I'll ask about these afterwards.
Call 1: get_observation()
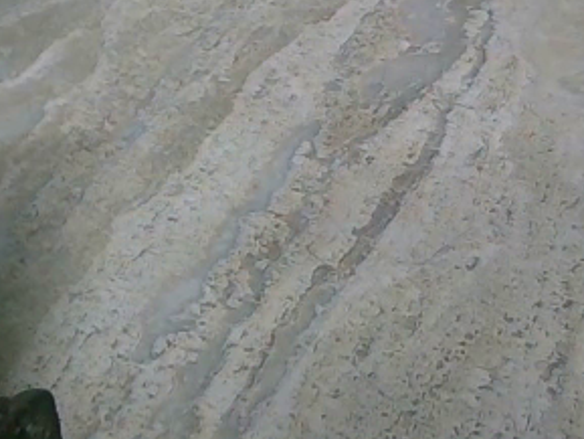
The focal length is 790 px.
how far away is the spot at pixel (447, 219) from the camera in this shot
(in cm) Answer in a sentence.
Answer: It's roughly 17 centimeters from the lens.
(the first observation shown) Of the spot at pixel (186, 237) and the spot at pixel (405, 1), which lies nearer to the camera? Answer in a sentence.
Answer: That's the spot at pixel (186, 237).
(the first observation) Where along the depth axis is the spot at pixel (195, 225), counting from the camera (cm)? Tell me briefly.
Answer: Estimated at 18 centimeters.
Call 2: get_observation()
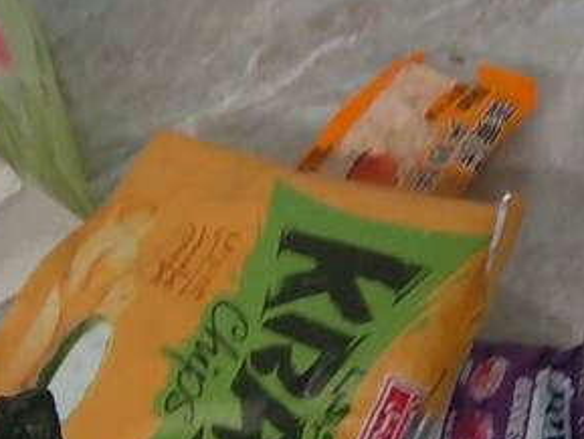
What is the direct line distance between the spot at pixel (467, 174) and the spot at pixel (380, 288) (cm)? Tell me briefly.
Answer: Best guess: 8 centimeters.
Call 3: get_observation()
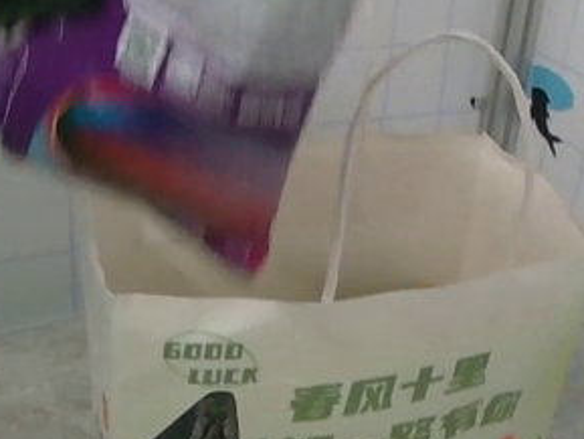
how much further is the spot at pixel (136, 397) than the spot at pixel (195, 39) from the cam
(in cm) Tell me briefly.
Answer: Roughly 12 centimeters farther from the camera.
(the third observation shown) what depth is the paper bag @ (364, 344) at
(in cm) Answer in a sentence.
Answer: It's about 30 centimeters away.
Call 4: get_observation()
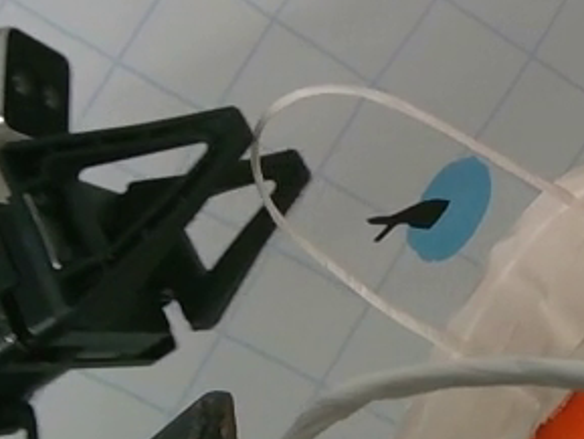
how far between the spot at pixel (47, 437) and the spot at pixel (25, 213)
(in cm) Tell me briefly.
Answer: roughly 35 centimeters
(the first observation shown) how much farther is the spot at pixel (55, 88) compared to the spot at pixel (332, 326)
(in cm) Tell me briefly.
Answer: 6 centimeters, approximately.
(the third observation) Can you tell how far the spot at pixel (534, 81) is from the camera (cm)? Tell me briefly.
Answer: Around 84 centimeters.
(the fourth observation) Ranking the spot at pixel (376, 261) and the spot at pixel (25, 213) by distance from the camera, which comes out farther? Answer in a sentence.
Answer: The more distant is the spot at pixel (376, 261).
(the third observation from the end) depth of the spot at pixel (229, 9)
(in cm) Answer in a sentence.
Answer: Its depth is about 46 centimeters.
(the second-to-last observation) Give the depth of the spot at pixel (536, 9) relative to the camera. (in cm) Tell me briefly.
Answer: Looks like 80 centimeters.
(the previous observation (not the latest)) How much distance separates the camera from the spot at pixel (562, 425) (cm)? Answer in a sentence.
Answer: I'd say 61 centimeters.
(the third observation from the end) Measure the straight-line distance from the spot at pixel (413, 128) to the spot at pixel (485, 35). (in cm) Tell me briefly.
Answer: Around 7 centimeters.
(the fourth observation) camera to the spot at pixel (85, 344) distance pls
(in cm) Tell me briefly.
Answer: Close to 28 centimeters.
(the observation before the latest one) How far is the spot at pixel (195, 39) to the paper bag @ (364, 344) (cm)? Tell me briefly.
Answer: Just about 16 centimeters.
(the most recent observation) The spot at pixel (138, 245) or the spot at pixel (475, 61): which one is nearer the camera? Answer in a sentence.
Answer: The spot at pixel (138, 245) is the nearer one.
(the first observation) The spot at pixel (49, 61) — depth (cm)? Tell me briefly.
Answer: Somewhere near 23 centimeters.
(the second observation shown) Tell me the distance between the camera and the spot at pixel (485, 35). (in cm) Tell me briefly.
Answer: Roughly 36 centimeters.
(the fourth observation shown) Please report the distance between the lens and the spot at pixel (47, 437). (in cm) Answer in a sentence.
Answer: It's roughly 58 centimeters from the lens.
